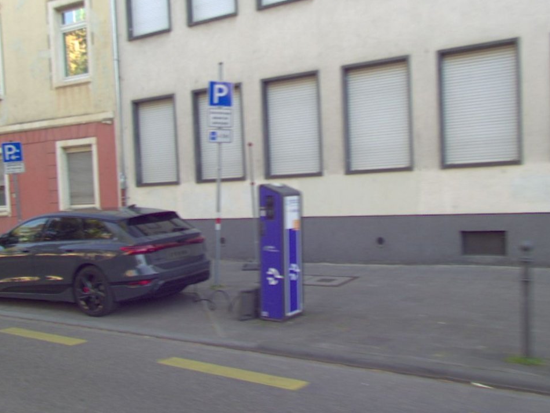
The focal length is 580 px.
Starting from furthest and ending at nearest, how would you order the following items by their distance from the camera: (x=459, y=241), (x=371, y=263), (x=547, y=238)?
1. (x=371, y=263)
2. (x=459, y=241)
3. (x=547, y=238)

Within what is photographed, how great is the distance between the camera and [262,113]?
12114 mm

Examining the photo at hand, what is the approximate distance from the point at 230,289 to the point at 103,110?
6736 mm

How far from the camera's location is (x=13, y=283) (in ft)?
29.5

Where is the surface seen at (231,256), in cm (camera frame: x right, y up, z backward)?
(-97, -107, -1271)

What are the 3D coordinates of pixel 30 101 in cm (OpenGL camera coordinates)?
(-668, 279, -1551)

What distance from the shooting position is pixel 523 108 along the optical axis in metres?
9.77

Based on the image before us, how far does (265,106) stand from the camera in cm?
1215

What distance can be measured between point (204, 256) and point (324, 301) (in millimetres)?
2030

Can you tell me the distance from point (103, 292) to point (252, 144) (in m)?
5.27

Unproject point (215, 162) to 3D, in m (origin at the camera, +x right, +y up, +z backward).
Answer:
(-1.35, 0.96, -12.98)

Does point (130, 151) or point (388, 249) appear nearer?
point (388, 249)

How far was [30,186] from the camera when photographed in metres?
15.6

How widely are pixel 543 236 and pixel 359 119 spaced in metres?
3.83

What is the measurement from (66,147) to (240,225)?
5.65m

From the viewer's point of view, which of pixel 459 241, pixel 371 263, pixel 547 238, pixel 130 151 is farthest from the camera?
pixel 130 151

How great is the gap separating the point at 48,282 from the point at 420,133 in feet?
22.2

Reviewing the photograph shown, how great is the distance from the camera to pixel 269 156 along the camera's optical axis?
40.2ft

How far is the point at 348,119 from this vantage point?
11283 millimetres

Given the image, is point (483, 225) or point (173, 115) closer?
point (483, 225)

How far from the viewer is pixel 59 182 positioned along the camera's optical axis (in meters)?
15.1

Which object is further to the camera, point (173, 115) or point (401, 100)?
point (173, 115)

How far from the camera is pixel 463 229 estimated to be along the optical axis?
1031cm
